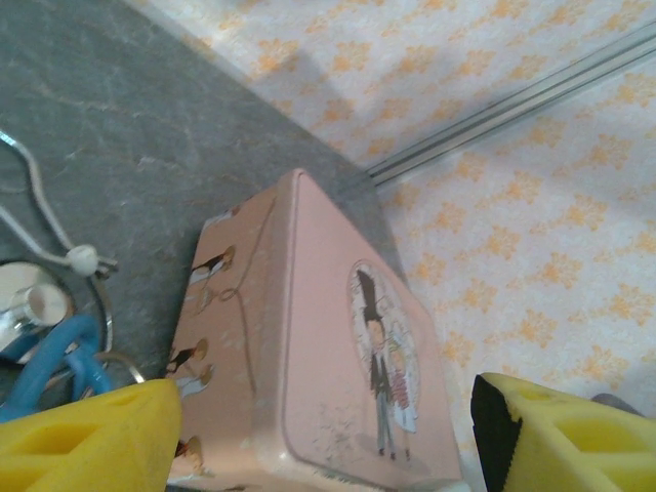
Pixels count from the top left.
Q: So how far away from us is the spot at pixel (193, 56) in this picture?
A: 38cm
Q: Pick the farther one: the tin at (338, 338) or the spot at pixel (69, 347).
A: the tin at (338, 338)
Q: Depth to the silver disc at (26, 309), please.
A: 16cm
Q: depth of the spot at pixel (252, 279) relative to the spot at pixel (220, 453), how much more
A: 5cm
